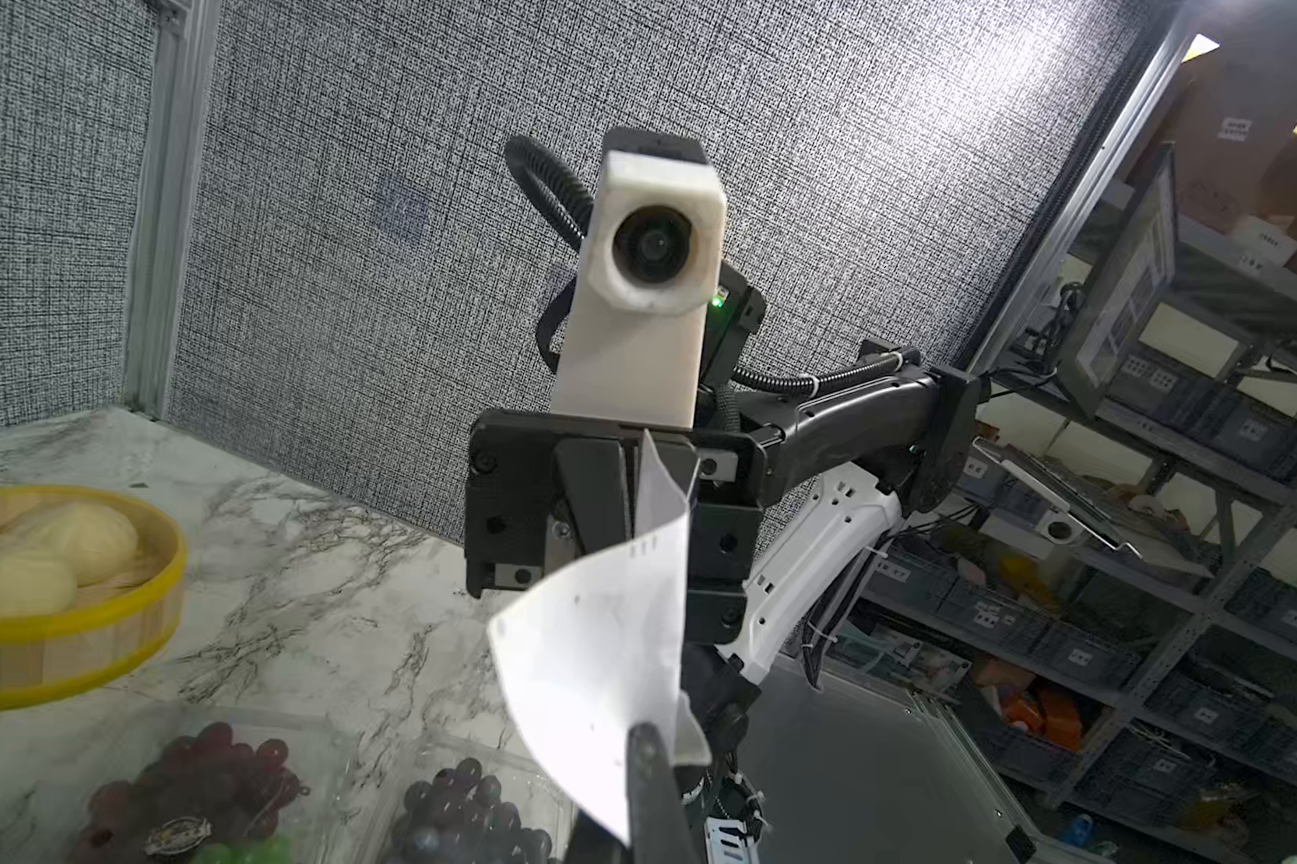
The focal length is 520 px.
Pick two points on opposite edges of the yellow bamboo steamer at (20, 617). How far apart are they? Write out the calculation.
True size ≈ 15.9 cm
Edge pixels: (20, 486), (20, 706)
Size in the image = 706 − 486 = 220 px
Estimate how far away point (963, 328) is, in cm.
66.4
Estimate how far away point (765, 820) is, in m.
0.50
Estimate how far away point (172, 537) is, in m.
0.43
